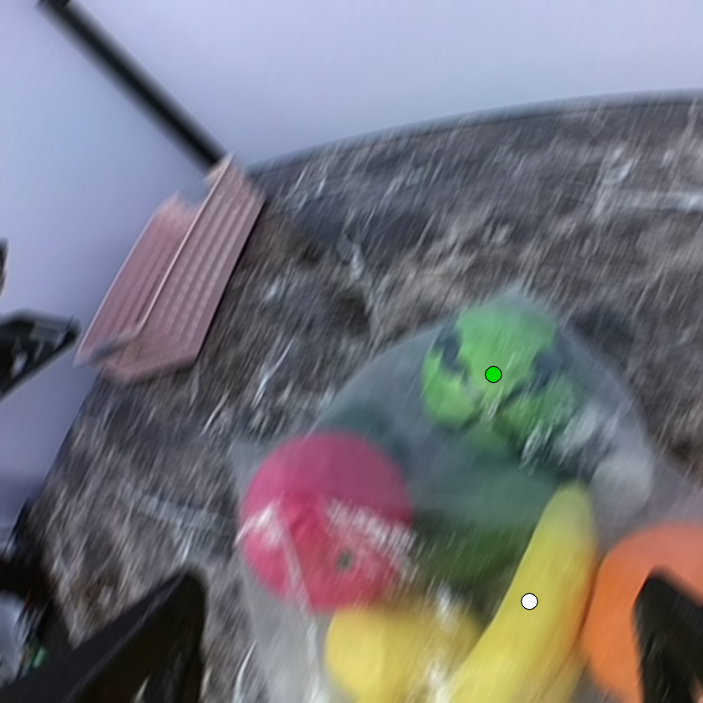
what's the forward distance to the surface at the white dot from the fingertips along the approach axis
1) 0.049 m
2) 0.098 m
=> 1
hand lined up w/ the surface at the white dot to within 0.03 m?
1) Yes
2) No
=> 2
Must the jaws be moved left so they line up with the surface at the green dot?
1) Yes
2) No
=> 2
